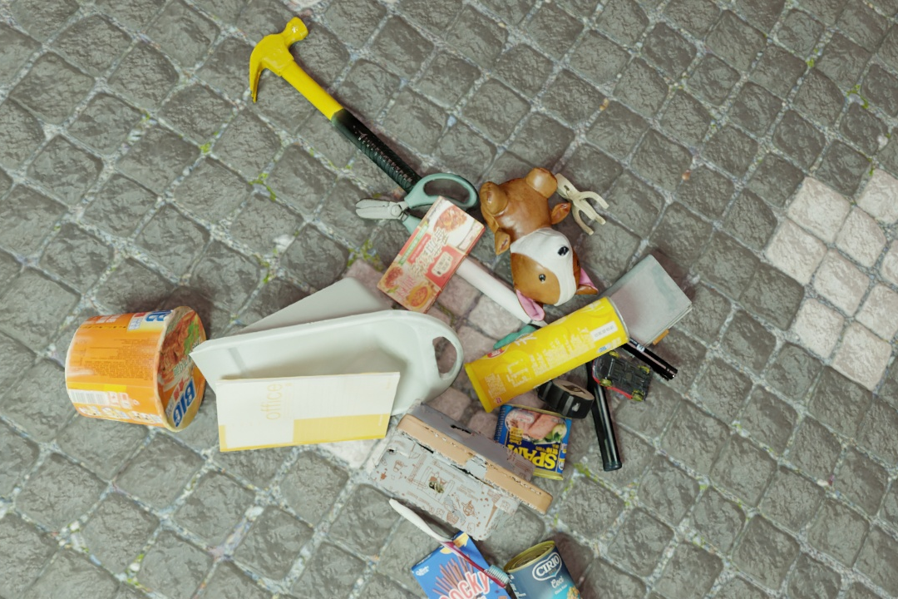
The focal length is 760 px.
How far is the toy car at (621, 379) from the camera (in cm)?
105.5
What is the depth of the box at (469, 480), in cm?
88.9
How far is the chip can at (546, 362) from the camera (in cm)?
100.4
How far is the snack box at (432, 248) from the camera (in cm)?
103.6
